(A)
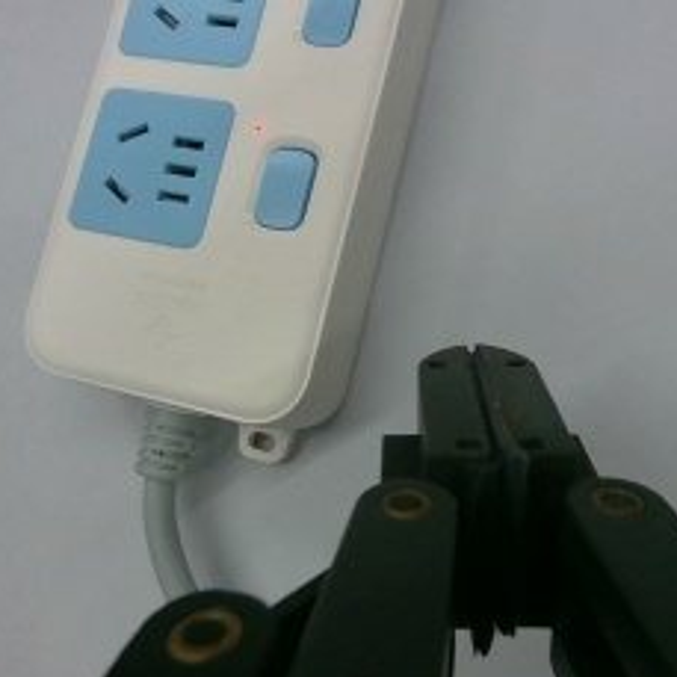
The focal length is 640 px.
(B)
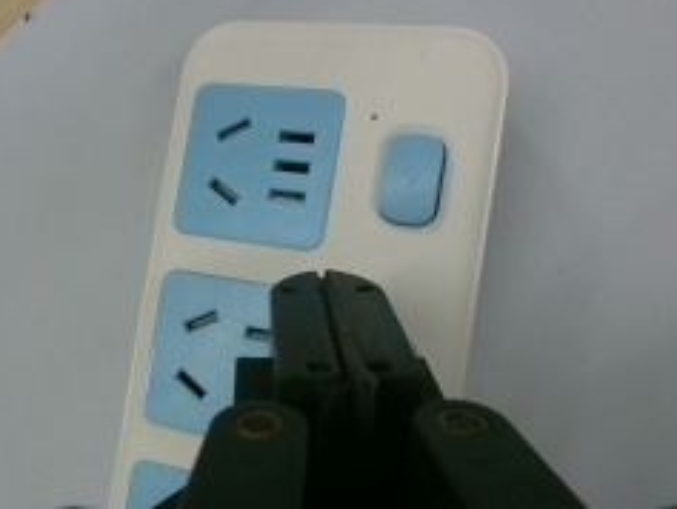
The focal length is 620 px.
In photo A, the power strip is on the left.
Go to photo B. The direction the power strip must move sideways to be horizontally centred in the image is left.
